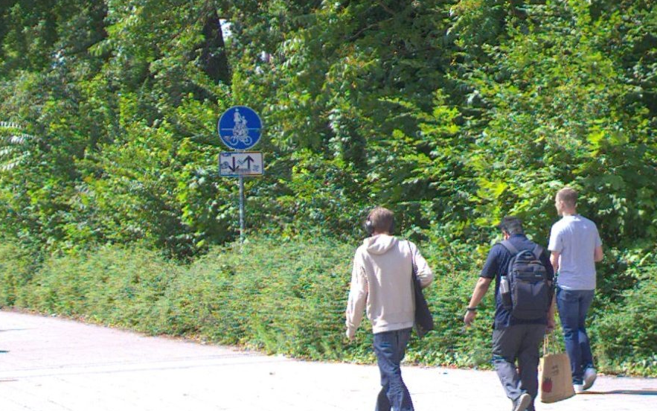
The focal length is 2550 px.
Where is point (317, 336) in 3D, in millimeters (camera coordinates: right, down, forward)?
(-124, 1449, 28541)

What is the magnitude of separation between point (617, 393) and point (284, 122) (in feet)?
40.1

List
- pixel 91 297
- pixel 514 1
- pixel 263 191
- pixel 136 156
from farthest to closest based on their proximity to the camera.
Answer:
pixel 91 297
pixel 136 156
pixel 263 191
pixel 514 1

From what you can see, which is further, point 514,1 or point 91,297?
point 91,297

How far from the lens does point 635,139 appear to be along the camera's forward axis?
2504 cm

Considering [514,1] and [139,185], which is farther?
[139,185]

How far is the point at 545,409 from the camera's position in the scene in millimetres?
19799

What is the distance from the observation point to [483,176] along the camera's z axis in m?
28.5

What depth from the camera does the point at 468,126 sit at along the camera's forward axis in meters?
28.2

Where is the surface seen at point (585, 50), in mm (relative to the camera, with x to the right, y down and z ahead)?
(2542, -1528, 25189)

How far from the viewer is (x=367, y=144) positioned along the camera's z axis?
106 feet

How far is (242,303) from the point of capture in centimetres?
3242

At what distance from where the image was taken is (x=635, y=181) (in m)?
24.9

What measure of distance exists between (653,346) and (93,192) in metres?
23.2

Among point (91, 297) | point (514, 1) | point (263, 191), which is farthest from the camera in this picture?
point (91, 297)

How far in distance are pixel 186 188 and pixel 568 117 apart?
13.6m

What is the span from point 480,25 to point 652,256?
4364mm

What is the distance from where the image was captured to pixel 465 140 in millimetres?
28288

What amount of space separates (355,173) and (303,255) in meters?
1.24

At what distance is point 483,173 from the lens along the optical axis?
95.3 feet

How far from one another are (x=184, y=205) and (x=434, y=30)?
10347mm

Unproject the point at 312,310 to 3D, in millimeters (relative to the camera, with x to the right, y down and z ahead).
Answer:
(-171, 1154, 28116)

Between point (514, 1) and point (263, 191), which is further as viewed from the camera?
point (263, 191)
